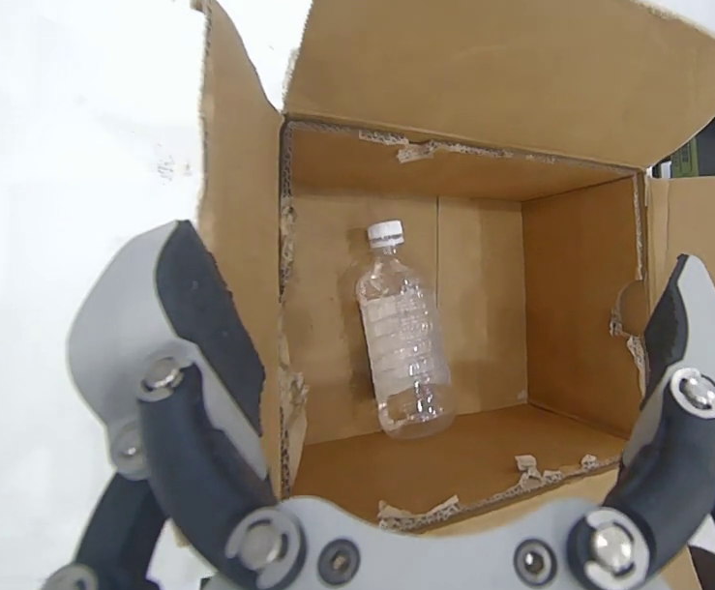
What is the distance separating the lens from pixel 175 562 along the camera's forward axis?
39.1 centimetres

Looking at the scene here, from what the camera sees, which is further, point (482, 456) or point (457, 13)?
point (482, 456)

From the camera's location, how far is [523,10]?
0.191 metres

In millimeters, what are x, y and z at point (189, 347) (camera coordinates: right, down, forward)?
(-31, 9, 93)

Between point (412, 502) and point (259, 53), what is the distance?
14.58 inches

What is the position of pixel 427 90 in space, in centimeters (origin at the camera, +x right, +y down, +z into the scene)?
(3.7, -11.1, 23.9)

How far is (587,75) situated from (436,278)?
25.4 cm

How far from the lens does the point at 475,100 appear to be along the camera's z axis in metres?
0.250

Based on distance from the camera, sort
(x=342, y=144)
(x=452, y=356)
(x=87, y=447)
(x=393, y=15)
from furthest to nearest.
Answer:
(x=452, y=356) > (x=87, y=447) > (x=342, y=144) > (x=393, y=15)

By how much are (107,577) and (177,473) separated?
0.86 inches

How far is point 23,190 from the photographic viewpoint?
0.348 metres

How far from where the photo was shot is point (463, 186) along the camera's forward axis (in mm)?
407

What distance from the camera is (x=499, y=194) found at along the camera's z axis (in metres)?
0.442

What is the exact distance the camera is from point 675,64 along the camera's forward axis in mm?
232

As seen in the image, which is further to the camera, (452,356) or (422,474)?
(452,356)

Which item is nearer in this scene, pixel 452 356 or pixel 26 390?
pixel 26 390

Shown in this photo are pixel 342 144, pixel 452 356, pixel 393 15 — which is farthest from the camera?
pixel 452 356

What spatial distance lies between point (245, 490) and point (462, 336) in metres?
0.412

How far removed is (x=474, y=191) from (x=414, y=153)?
161 millimetres

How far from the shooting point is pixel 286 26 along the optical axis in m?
0.401

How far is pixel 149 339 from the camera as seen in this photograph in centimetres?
9.2

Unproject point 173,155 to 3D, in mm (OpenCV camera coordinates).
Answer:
(-144, -110, 378)

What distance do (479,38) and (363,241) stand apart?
24.6 centimetres
